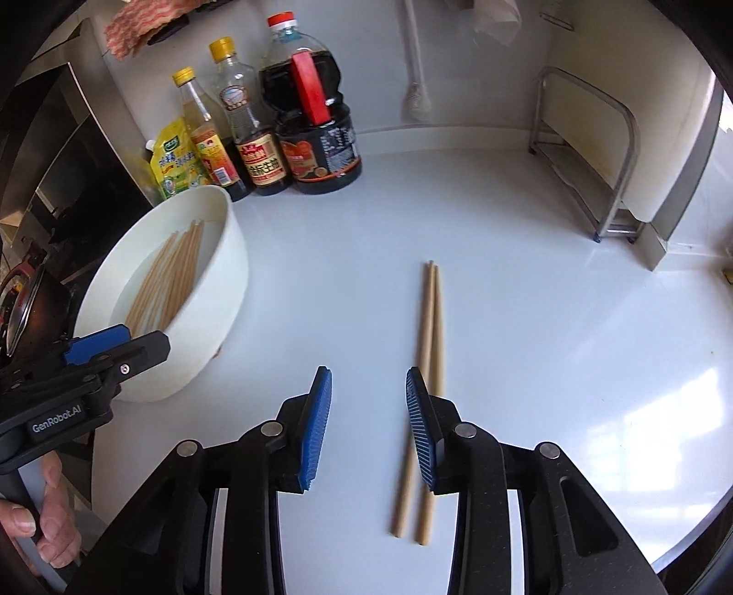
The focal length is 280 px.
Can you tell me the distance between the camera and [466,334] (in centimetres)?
22.2

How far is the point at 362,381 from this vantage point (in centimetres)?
21.8

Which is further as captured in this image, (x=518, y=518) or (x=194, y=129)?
(x=194, y=129)

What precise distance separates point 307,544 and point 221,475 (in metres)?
0.157

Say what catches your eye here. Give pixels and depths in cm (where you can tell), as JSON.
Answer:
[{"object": "metal rack", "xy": [591, 151]}, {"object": "white basin", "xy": [229, 275], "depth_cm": 23.3}]

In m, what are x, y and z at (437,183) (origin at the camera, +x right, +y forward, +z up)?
(0.090, 0.332, 0.166)

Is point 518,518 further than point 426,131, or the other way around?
point 426,131

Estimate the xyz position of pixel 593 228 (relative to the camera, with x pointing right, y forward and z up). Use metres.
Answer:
(0.280, 0.257, 0.105)

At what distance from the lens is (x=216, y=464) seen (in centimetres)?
6.5

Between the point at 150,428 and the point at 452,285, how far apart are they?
1.149 feet

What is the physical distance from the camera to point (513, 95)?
0.946 ft

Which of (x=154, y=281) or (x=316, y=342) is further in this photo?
(x=154, y=281)

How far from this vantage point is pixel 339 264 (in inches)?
11.23

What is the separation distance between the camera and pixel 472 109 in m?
0.322

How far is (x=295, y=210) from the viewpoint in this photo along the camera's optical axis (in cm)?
35.0

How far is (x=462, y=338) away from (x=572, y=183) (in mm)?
277

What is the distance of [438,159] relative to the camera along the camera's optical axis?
36.5 cm

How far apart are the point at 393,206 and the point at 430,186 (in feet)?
0.198
